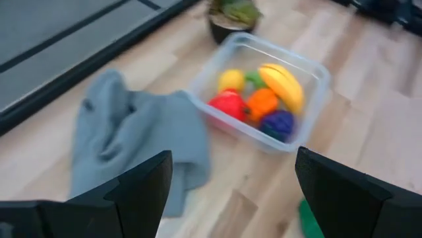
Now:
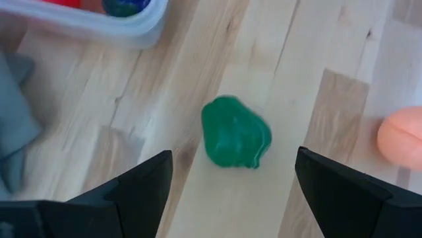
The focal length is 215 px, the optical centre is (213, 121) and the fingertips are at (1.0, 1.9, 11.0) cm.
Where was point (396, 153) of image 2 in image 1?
out of view
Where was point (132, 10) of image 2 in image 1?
[277, 136]
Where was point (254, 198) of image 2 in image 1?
out of view
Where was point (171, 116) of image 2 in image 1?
[276, 197]
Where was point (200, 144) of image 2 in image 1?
[293, 222]
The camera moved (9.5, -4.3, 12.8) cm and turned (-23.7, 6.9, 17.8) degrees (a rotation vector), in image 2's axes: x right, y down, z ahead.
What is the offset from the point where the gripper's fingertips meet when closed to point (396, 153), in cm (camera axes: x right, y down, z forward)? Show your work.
Match in image 1: out of view, so can't triangulate
Depth ≈ 16.3 cm
Right of the camera ≈ 14.2 cm
Down from the camera ≈ 2.5 cm
From the fingertips = (right, down, depth) - fingertips = (14.2, 2.5, 16.3) - (1.0, 1.9, 11.0) = (13.2, 0.6, 5.3) cm
Is that point where the fingertips would close? no
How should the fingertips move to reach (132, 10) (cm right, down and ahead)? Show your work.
Match in image 1: (277, 136)
Lens distortion: small
Without the rotation = (277, 136) rotated by (23.7, -6.9, -17.8) degrees = (241, 28)
Disparity in x = 241 - 132 = 109 px
Pixels from centre = 241 - 213 = 28 px
Depth = (focal length × move right - pixels from centre × move ahead) / disparity = (215 × 9.5 - 28 × 12.8) / 109 = (2042.5 - 358.4) / 109 = 1684.1 / 109 = 15.5 cm
Right of the camera = (x - centre x) × depth / focal length = (132 - 213) × 15.5 / 215 = -5.8 cm
Down from the camera = (y - centre y) × depth / focal length = (10 - 121) × 15.5 / 215 = -8.0 cm
From the fingertips = (right, down, depth) - fingertips = (-5.8, -8.0, 15.5) - (1.0, 1.9, 11.0) = (-6.8, -9.9, 4.5) cm
Is that point where the fingertips would close? no
